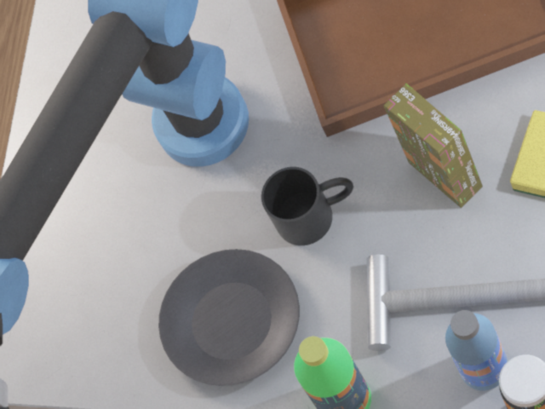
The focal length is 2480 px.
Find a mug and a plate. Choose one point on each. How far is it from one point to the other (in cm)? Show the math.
Mug: pixel (301, 204), depth: about 296.3 cm
Plate: pixel (229, 317), depth: about 292.7 cm
Gap across the image: about 15.9 cm
Depth gap = 296.3 - 292.7 = 3.6 cm
Straight-line distance = sqrt(gap across the image^2 + depth gap^2) = sqrt(15.9^2 + 3.6^2) = 16.3 cm
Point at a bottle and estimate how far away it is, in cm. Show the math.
Position in the image: (475, 349)
Edges: (454, 360), (498, 339)
Size in the image = sqrt((498 - 454)^2 + (360 - 339)^2) = 49 px
True size: about 5.5 cm
Distance = focal length * true size / size in the image = 2480 * 5.5 / 49 = 278.4 cm
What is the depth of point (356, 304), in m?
2.901
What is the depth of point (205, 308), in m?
2.939
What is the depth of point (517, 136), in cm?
293.8
